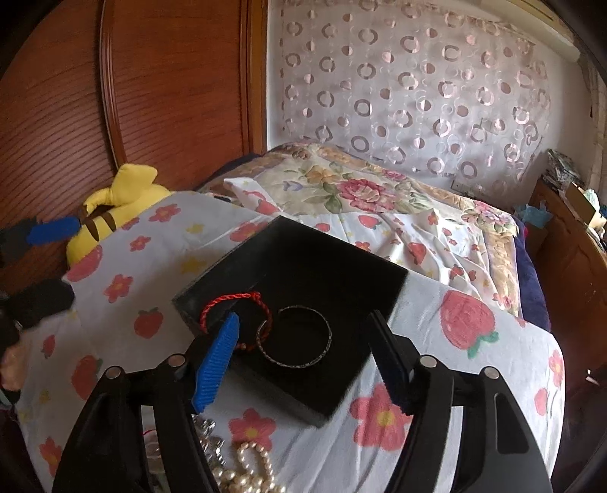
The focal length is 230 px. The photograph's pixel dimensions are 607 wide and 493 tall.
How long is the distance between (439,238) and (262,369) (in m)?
0.77

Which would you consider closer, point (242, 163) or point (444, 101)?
point (242, 163)

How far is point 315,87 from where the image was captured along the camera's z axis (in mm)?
1592

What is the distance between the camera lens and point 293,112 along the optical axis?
6.002 feet

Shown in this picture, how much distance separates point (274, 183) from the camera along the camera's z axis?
907 millimetres

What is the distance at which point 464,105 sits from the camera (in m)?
1.14

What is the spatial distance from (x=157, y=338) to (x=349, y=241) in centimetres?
61.0

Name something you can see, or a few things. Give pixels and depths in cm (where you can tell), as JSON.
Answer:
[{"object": "silver bangle", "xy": [326, 341]}, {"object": "wooden wardrobe", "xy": [152, 95], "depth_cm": 56.2}, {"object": "red cord bracelet", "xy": [228, 303]}, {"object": "pearl strand", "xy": [247, 474]}, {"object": "open black box", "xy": [334, 262], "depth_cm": 19.9}]

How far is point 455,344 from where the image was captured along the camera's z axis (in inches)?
7.01

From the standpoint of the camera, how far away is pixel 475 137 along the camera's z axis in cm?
123.8

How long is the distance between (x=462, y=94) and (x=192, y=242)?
1.92 m

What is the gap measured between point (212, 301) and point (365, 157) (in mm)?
1966

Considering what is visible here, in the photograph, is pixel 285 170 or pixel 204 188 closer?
pixel 204 188

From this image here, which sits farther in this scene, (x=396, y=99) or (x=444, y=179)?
(x=444, y=179)

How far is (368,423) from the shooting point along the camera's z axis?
134 millimetres

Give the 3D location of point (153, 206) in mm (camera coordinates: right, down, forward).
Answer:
(-265, -88, 346)

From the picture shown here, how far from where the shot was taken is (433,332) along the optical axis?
19.0 cm

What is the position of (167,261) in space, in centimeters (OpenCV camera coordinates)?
(-16.3, 0.8, 24.9)
